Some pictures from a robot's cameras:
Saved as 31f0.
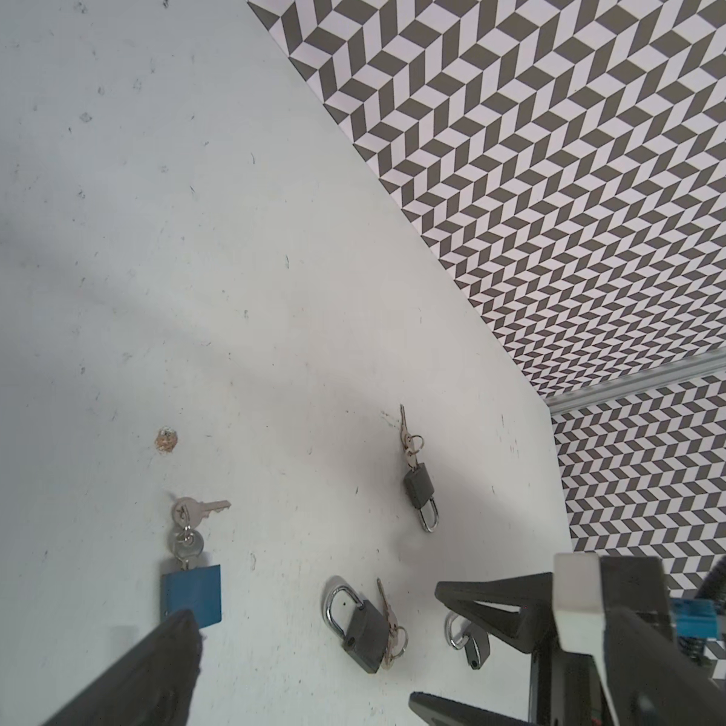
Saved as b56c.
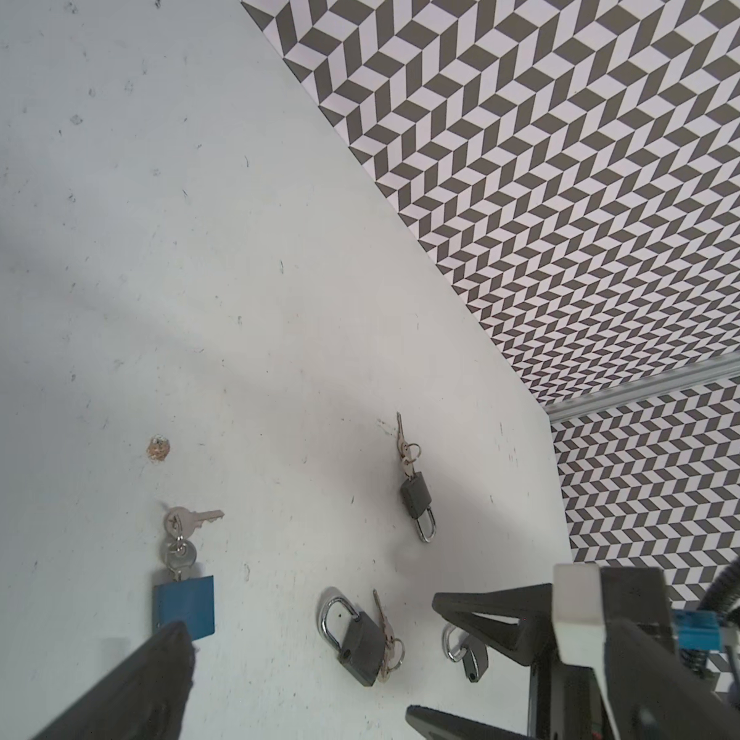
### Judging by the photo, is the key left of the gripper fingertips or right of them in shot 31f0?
left

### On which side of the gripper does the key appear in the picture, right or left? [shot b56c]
left

